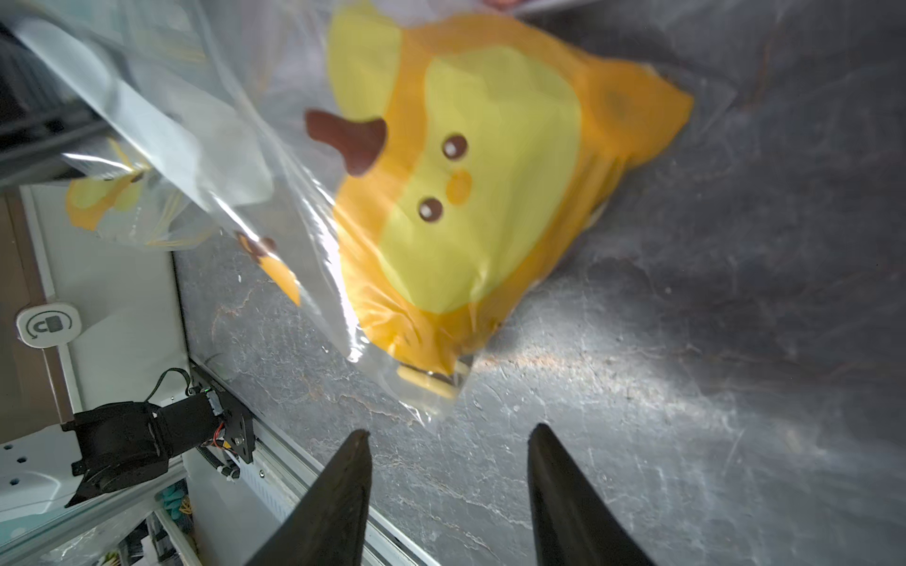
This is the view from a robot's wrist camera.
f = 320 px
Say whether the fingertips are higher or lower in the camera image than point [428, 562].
higher
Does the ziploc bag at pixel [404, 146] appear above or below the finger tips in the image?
above
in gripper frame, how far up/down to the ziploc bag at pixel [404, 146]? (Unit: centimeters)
7.7 centimeters up
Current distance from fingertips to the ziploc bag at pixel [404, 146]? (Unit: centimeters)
roughly 8.7 centimeters
